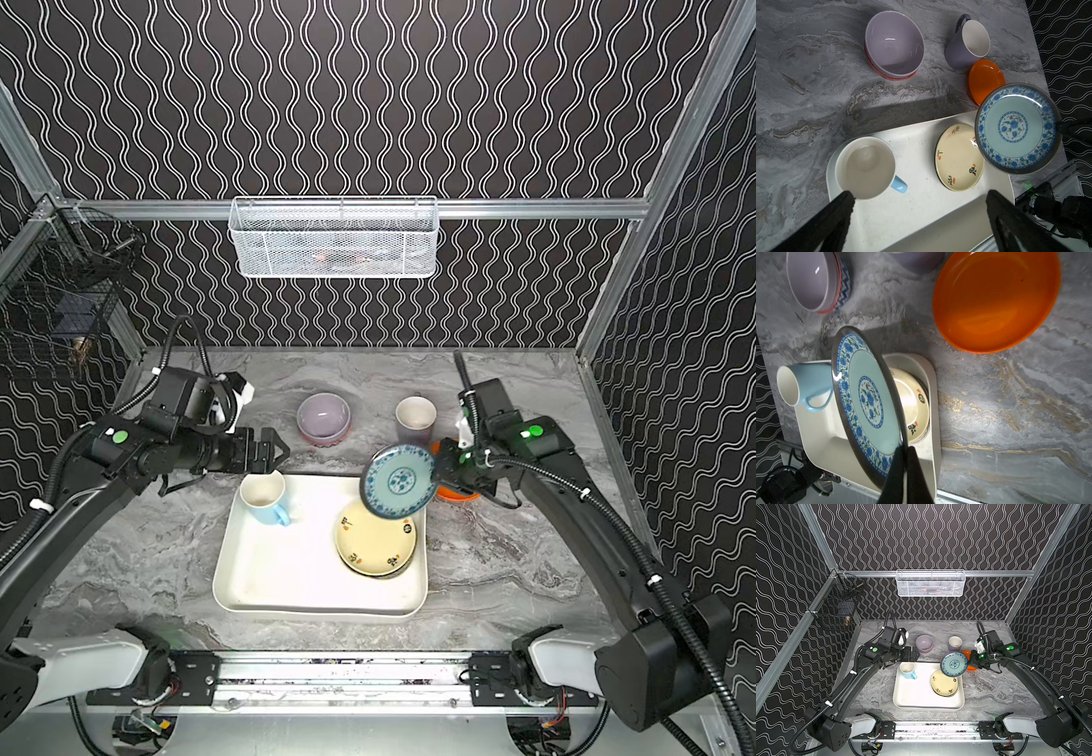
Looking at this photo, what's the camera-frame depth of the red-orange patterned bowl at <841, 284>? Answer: 23.3 cm
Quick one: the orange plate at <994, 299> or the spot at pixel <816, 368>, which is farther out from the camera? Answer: the spot at pixel <816, 368>
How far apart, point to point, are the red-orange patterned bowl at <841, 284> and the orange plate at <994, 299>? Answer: 25.6 cm
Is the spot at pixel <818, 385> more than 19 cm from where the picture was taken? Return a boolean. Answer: true
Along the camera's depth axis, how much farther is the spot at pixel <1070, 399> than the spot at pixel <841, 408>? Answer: 4.4 cm
